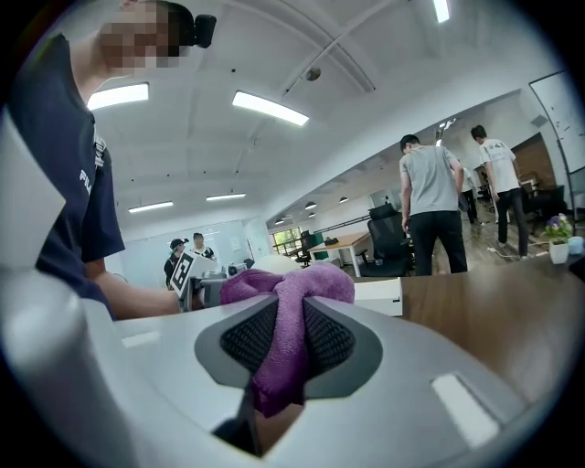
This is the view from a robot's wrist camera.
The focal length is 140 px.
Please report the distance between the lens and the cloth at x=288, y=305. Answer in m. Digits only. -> 0.10
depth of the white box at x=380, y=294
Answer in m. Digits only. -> 0.41
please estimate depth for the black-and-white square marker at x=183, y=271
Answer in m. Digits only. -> 0.17
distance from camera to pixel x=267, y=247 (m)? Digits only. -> 5.97
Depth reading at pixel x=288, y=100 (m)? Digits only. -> 2.15
